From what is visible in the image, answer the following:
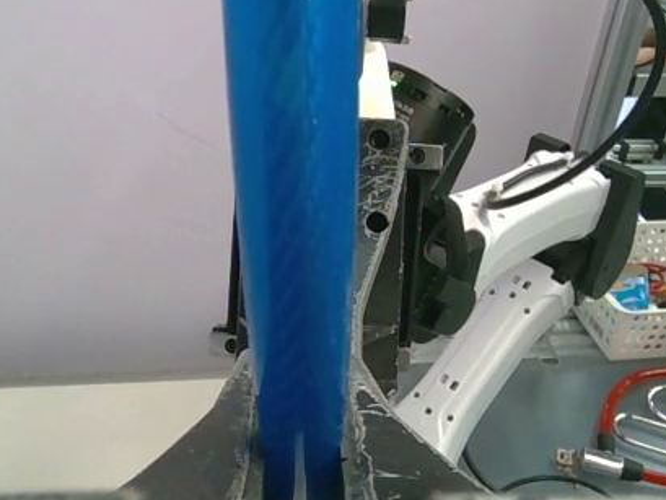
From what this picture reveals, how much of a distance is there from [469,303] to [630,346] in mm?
546

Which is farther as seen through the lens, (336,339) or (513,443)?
(513,443)

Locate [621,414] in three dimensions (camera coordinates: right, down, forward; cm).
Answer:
(32.8, 18.8, 79.5)

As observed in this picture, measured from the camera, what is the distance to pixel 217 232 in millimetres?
787

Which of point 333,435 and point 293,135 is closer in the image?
point 293,135

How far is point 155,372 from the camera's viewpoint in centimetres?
87.5

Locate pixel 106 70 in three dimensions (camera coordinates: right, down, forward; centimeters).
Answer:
(-21.7, -17.1, 67.2)

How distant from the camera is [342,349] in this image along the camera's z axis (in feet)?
0.290

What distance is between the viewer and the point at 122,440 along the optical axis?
0.736m

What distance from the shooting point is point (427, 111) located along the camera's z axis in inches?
13.13

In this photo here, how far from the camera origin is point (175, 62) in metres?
0.677

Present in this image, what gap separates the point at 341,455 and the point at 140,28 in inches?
24.83

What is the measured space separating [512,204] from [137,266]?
18.66 inches

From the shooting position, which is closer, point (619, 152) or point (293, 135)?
point (293, 135)

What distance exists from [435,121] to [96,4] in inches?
17.02

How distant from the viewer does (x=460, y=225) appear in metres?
0.406

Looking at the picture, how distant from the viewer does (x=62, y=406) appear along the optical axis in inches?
30.41

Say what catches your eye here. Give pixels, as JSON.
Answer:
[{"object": "blue cable", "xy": [289, 183]}]
